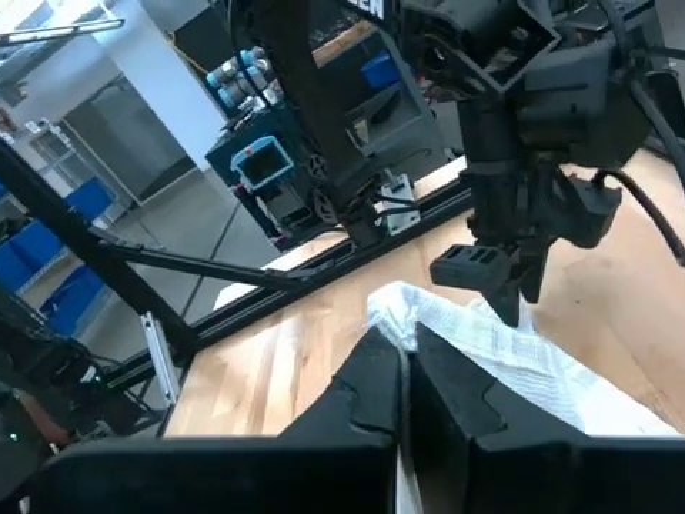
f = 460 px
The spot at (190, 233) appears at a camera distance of 465 cm.
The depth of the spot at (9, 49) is 422 cm.
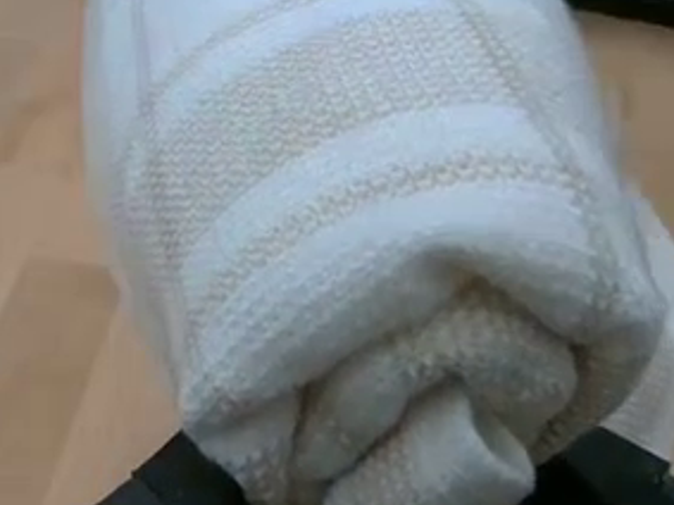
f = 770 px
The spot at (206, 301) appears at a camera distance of 7 cm.
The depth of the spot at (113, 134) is 9 cm.
